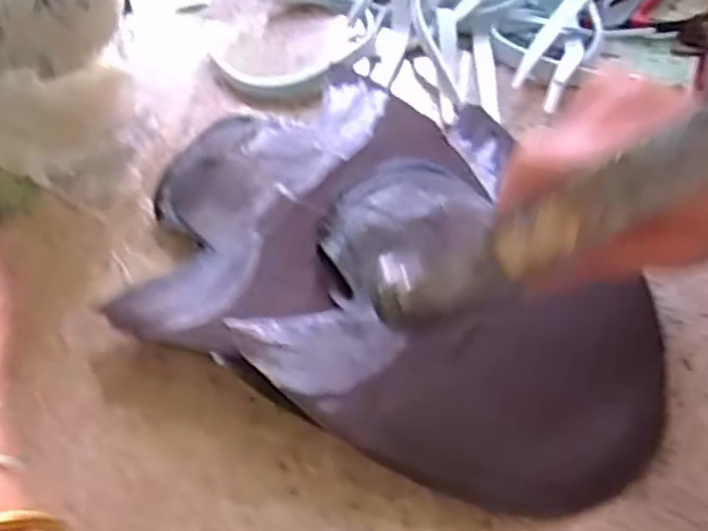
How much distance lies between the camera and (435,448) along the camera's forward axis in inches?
12.08

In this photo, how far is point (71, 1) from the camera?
1.131 feet

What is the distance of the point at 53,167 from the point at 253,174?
0.103 metres

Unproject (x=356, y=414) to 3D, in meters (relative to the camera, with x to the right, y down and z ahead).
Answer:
(0.001, 0.062, 0.309)

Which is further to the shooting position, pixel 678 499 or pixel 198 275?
pixel 198 275

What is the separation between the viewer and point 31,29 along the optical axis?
0.343 m

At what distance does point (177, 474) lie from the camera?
318mm

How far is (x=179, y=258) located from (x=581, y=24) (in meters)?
0.308

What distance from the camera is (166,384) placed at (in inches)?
13.44

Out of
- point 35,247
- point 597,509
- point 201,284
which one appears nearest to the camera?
point 597,509

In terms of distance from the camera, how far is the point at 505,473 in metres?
0.305

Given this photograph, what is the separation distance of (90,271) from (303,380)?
0.440 feet

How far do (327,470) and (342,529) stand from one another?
0.99 inches

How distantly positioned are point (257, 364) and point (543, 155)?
15.2cm

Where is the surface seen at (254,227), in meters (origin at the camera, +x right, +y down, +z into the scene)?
(-0.049, -0.019, 0.370)

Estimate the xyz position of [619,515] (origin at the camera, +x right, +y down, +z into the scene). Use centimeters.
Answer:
(11.1, 10.4, 30.5)

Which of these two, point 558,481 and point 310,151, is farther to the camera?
point 310,151

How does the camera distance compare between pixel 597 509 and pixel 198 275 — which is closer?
pixel 597 509

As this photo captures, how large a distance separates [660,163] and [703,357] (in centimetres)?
18.2

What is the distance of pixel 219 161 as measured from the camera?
1.286 feet

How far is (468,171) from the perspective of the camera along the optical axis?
390mm

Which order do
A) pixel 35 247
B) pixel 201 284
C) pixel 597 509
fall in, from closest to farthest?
pixel 597 509 → pixel 201 284 → pixel 35 247

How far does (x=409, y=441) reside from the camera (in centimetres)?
30.7
